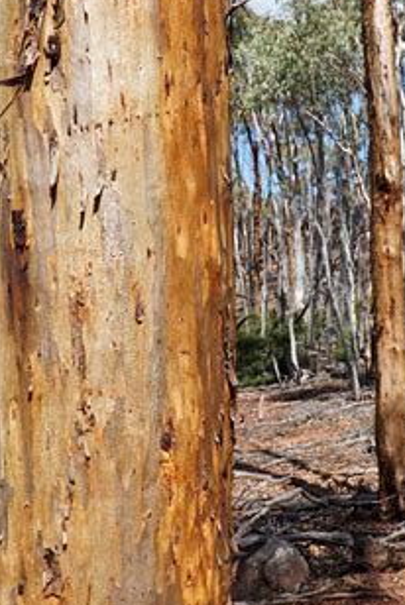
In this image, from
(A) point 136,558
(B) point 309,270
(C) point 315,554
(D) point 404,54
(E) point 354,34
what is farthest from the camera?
(B) point 309,270

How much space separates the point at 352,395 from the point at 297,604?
6874mm

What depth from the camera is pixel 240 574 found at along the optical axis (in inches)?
195

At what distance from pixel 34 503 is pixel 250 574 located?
4.13m

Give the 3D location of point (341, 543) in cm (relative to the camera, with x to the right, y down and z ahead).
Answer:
(81, 141, 536)

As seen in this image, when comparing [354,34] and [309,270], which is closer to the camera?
[354,34]

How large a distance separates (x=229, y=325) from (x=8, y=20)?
0.45 metres

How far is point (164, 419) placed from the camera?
1043 mm

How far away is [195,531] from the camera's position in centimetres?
106

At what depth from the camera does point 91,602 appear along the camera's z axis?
3.30 ft

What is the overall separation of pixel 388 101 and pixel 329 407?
5.40 m

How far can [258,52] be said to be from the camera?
651 inches

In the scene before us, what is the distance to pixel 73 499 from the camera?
3.34 ft

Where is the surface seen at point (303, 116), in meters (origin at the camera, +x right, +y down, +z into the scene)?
(1.99, -3.65, 18.53)

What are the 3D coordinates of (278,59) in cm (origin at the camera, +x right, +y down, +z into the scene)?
(126, -406, 1583)

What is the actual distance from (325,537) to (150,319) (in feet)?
15.1

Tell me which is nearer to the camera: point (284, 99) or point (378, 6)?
point (378, 6)

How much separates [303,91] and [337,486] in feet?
34.5

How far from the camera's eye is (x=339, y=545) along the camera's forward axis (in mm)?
5368

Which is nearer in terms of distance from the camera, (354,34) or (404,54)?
(354,34)

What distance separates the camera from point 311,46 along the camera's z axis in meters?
15.1

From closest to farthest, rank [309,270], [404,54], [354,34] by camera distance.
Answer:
[354,34]
[404,54]
[309,270]

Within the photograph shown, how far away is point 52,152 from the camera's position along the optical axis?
106cm
